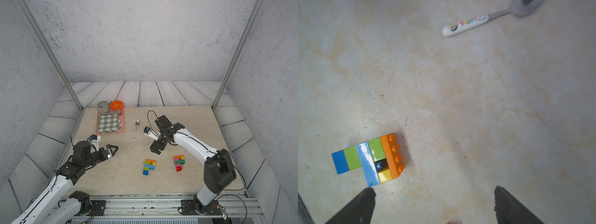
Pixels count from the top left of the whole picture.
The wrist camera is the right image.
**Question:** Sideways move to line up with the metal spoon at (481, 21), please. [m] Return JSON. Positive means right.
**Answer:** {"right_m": 0.077}

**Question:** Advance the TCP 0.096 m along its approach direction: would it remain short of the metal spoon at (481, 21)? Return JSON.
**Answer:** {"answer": true}

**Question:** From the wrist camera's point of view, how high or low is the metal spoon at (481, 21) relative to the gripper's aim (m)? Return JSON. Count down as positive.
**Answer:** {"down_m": -0.131}

